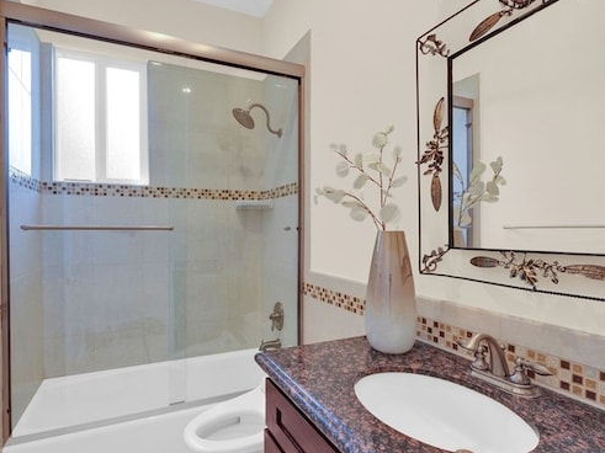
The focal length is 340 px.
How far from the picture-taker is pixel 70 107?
211 cm

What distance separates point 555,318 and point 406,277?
14.1 inches

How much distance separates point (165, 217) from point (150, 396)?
3.68ft

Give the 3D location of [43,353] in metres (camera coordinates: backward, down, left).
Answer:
(-1.88, 0.75, 1.52)

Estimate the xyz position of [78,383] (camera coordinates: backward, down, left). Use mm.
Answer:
(-1936, 948, 1358)

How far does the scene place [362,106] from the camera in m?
1.47

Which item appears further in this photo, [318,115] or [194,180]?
[194,180]

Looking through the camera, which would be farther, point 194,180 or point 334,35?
point 194,180

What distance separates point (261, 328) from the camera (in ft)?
7.54

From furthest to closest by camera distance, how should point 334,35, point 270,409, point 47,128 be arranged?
point 47,128 > point 334,35 > point 270,409

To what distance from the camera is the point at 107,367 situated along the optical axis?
2.06 metres

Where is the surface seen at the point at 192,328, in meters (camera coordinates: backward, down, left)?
(-2.19, 0.68, 0.74)

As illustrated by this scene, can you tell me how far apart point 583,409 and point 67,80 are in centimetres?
279

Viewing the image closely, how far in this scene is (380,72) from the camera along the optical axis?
137 centimetres

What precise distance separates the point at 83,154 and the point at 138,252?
74 centimetres

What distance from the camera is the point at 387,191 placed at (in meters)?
1.31

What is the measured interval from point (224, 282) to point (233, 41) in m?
1.80

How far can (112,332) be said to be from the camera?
2.14 meters

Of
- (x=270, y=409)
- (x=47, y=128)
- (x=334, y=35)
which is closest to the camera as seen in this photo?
(x=270, y=409)

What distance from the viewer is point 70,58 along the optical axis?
6.73 ft

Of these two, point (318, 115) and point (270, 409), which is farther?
point (318, 115)

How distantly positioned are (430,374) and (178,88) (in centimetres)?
209

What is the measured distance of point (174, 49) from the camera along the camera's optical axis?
1.83 m
